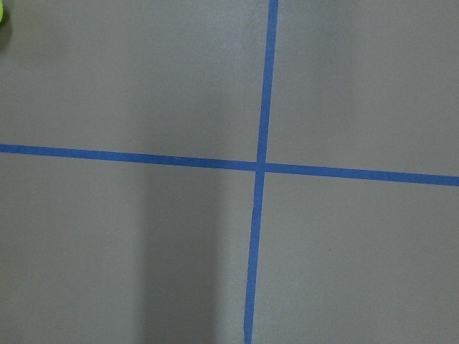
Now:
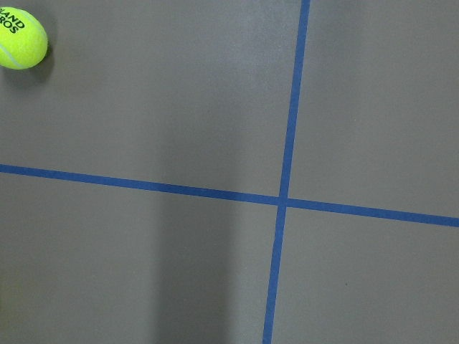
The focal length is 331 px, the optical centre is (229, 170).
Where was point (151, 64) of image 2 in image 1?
[116, 26]
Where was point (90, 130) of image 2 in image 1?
[53, 100]
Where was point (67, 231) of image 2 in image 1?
[34, 209]
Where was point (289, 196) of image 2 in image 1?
[267, 161]
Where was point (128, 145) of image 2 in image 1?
[95, 115]
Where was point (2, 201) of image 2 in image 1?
out of view
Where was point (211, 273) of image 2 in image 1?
[188, 245]
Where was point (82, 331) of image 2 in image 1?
[56, 312]
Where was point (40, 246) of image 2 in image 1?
[7, 225]
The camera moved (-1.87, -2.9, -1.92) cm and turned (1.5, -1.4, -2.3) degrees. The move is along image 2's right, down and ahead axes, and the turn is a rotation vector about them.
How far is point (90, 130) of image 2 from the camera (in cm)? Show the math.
Match in image 1: (53, 100)
Lens distortion: small
Without the rotation = (53, 100) rotated by (-1.5, 1.4, 2.3) degrees = (67, 103)
Disparity in y = 103 - 130 = -27 px
Pixels from centre = 103 - 170 = -67 px
Depth = (focal length · move down - pixels from centre · move ahead) / disparity = (331 · (-2.9) - (-67) · (-1.92)) / (-27) = (-959.9 - 128.64) / (-27) = -1088.54 / (-27) = 40.3 cm
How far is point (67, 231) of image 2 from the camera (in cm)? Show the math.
Match in image 1: (34, 209)
Lens distortion: small
Without the rotation = (34, 209) rotated by (-1.5, 1.4, 2.3) degrees = (43, 210)
Disparity in x = 43 - 67 = -24 px
Pixels from centre = 43 - 229 = -186 px
Depth = (focal length · move right - pixels from centre · move ahead) / disparity = (331 · (-1.87) - (-186) · (-1.92)) / (-24) = (-618.97 - 357.12) / (-24) = -976.09 / (-24) = 40.7 cm
